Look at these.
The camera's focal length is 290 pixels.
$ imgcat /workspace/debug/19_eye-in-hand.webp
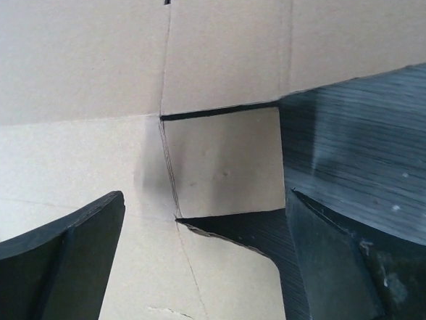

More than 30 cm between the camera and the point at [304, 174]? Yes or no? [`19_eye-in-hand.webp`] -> No.
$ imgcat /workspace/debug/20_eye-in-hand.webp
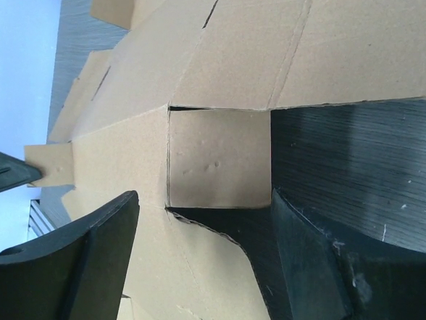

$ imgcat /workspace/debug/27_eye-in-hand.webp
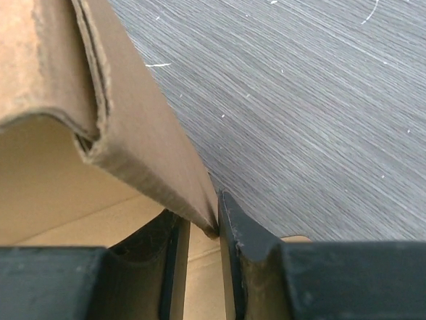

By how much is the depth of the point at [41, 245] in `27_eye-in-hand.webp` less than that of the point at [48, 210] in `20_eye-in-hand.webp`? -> 45.9 cm.
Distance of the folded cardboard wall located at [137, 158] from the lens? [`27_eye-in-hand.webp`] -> Roughly 5.8 cm.
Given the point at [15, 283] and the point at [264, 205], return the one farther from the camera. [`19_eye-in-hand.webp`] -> The point at [264, 205].
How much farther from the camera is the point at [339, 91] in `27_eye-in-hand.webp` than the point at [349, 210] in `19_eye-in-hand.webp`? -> 7.2 cm.
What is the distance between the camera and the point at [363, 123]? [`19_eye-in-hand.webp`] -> Roughly 14.4 cm.
